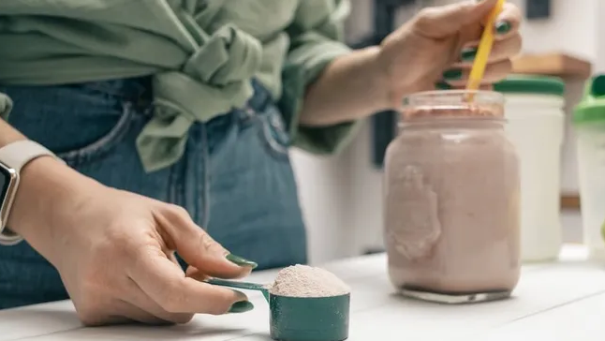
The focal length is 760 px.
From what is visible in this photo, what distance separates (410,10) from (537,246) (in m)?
1.52

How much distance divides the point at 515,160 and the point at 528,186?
230 millimetres

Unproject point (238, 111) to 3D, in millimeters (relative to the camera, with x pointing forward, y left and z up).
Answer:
(768, 65, 60)

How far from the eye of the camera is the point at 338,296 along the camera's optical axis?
43cm

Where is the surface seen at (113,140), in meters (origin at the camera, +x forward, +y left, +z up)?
(0.68, 0.17, 0.03)

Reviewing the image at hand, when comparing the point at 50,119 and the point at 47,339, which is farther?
the point at 50,119

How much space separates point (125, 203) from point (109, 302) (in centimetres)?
6

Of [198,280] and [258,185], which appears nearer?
[198,280]

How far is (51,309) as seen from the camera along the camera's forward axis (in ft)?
1.87

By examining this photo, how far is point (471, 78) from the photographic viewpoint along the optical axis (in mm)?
628

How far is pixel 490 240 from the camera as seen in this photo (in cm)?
55

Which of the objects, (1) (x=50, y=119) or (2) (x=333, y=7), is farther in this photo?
(2) (x=333, y=7)

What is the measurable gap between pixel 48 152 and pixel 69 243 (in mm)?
78

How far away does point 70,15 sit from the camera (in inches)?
24.7

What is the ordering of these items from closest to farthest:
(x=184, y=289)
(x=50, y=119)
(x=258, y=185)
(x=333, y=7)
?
(x=184, y=289)
(x=50, y=119)
(x=258, y=185)
(x=333, y=7)

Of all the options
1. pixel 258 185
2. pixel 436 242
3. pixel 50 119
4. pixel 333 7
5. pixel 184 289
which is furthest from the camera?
pixel 333 7

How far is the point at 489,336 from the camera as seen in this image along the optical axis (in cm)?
45

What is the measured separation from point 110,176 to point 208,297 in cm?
27

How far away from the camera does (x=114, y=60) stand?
0.67 meters

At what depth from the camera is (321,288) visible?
17.2 inches

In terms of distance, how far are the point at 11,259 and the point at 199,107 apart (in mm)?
208

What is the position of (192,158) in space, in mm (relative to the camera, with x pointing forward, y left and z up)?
(718, 104, 11)

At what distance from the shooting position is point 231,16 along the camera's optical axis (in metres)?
0.72
